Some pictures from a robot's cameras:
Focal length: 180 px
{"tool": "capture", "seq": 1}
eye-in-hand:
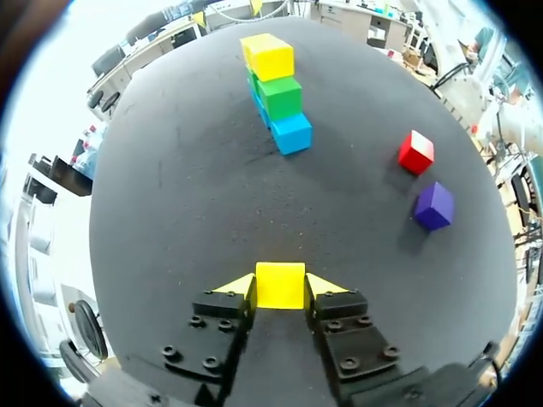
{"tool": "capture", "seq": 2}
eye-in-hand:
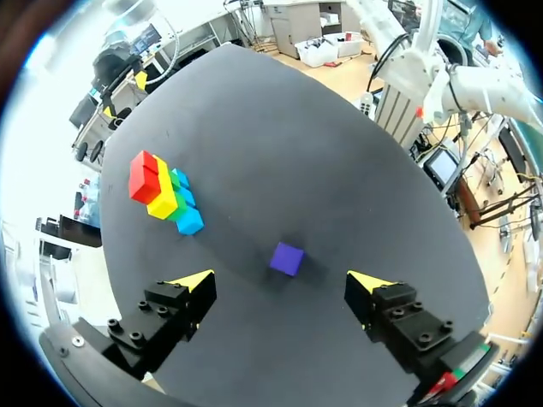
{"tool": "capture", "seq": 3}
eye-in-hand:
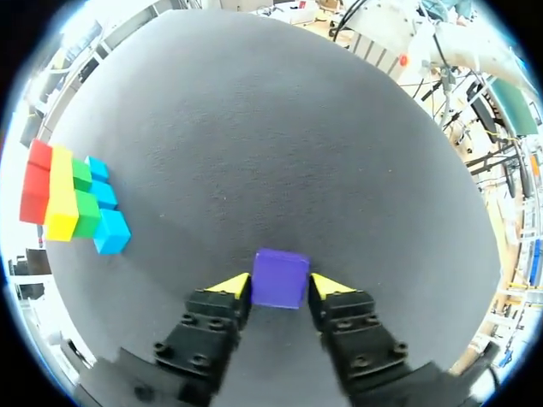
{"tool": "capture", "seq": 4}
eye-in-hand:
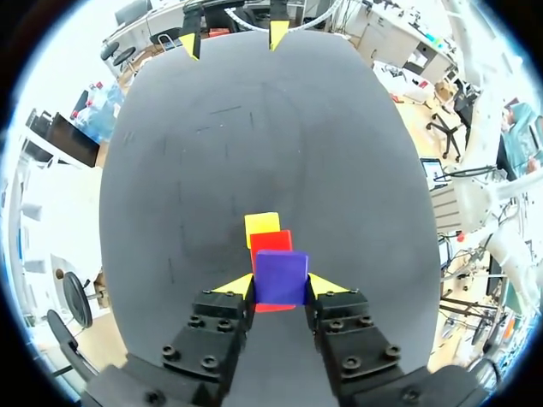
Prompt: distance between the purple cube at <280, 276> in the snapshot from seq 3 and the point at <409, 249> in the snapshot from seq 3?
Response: My estimate is 117 mm.

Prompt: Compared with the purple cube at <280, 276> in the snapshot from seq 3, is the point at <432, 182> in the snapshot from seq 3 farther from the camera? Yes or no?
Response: Yes.

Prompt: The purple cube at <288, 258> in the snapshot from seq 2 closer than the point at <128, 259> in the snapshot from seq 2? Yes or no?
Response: Yes.

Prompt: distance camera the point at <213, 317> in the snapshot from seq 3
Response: I'd say 67 mm.

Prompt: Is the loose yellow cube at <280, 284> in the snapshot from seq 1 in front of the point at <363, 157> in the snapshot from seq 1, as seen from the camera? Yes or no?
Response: Yes.

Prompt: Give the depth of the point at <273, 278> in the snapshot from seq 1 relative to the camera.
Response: About 108 mm from the camera.

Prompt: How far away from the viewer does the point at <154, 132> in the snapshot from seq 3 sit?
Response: Estimated at 147 mm.

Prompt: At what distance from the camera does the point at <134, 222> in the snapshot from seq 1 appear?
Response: Depth: 166 mm.

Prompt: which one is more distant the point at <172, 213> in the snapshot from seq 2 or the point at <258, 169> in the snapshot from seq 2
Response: The point at <258, 169> in the snapshot from seq 2 is further away.

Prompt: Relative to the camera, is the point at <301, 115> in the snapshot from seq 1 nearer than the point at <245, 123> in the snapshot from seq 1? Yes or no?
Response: Yes.

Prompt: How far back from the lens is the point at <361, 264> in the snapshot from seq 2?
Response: Approximately 198 mm.

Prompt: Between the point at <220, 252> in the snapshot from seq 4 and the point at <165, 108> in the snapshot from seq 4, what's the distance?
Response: Just about 315 mm.

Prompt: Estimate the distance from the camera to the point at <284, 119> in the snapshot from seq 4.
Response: I'd estimate 287 mm.

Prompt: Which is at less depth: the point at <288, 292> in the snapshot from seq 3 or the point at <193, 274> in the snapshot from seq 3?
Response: The point at <288, 292> in the snapshot from seq 3 sits closer.

